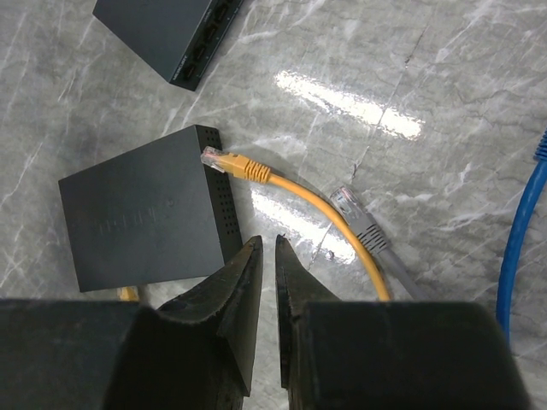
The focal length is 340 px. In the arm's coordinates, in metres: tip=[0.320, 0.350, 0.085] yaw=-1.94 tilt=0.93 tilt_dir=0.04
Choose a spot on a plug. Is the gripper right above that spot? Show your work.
Plug: at (215, 157)
Spot straight below the gripper: (323, 227)
Gap right in the image: about -0.057 m
Gap up in the image: about 0.043 m
Image right, in the arm's axes = (cos(yaw), sin(yaw)) = (cos(-1.94), sin(-1.94)) = (-0.361, -0.933)
Image up, in the arm's axes = (-sin(yaw), cos(yaw)) = (0.933, -0.361)
Move = gap right * image right + gap up * image up = -0.057 * (-0.361, -0.933) + 0.043 * (0.933, -0.361) = (0.061, 0.038) m
Target = tip + move = (0.320, 0.350) + (0.061, 0.038) = (0.381, 0.388) m
Length of the move = sqrt(0.061^2 + 0.038^2) = 0.072 m
Lined up (within 0.02 m)? 0.072 >= 0.02, so no
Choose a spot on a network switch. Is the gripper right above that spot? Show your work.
Network switch: at (141, 218)
Spot straight below the gripper: (323, 227)
Gap right in the image: about -0.128 m
Gap up in the image: about 0.002 m
Image right, in the arm's axes = (cos(yaw), sin(yaw)) = (cos(-1.94), sin(-1.94)) = (-0.361, -0.933)
Image up, in the arm's axes = (-sin(yaw), cos(yaw)) = (0.933, -0.361)
Move = gap right * image right + gap up * image up = -0.128 * (-0.361, -0.933) + 0.002 * (0.933, -0.361) = (0.048, 0.119) m
Target = tip + move = (0.320, 0.350) + (0.048, 0.119) = (0.368, 0.469) m
Length of the move = sqrt(0.048^2 + 0.119^2) = 0.128 m
Lined up (within 0.02 m)? 0.128 >= 0.02, so no
